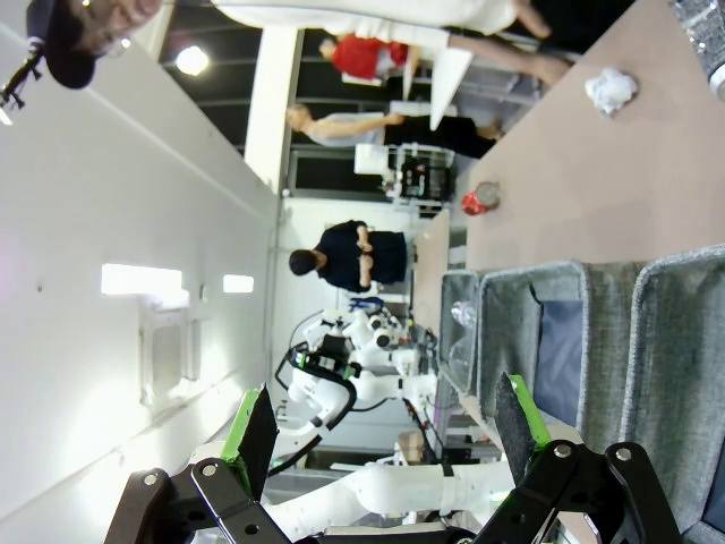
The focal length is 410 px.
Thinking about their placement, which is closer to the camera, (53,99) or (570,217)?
(570,217)

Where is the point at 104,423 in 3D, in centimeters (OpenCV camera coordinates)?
(-149.2, 82.1, 200.8)

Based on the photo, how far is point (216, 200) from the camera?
3.89 m

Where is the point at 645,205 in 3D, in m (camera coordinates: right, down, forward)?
(0.278, -0.075, 0.333)

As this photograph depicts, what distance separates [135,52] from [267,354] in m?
4.70

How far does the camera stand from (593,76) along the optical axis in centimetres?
41.0

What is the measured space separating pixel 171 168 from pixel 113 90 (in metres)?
0.96

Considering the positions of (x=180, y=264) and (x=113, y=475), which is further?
(x=180, y=264)

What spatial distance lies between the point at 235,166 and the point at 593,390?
4526mm

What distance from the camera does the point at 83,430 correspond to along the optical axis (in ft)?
5.87

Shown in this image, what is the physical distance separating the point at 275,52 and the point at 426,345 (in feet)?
17.54

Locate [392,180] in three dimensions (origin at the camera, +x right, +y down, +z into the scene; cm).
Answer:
(42.3, -133.6, 532.6)

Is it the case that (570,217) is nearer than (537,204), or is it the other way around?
(570,217)

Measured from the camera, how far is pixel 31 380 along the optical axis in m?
1.42

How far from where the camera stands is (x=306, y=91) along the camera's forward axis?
617.5 centimetres

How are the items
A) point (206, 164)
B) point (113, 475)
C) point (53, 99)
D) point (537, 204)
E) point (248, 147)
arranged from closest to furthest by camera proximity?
1. point (537, 204)
2. point (53, 99)
3. point (113, 475)
4. point (206, 164)
5. point (248, 147)

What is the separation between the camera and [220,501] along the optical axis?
84mm

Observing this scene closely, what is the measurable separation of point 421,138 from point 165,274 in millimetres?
2252

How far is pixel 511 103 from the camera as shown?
3040 mm

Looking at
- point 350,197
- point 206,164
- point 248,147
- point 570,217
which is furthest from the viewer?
point 350,197

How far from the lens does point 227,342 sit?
14.085ft

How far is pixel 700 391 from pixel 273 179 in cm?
598.8

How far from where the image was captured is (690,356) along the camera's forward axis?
0.753 feet
